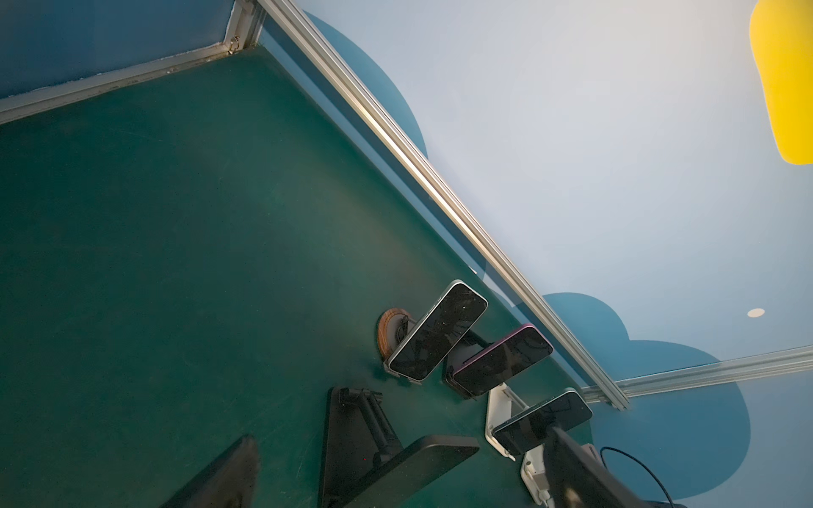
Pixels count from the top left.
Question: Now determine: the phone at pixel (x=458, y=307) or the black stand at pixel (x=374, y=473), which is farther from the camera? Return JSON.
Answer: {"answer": "phone"}

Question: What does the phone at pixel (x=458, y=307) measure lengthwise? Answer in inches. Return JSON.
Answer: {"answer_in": 5.7}

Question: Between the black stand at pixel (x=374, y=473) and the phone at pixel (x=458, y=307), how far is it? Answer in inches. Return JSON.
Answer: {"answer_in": 7.5}

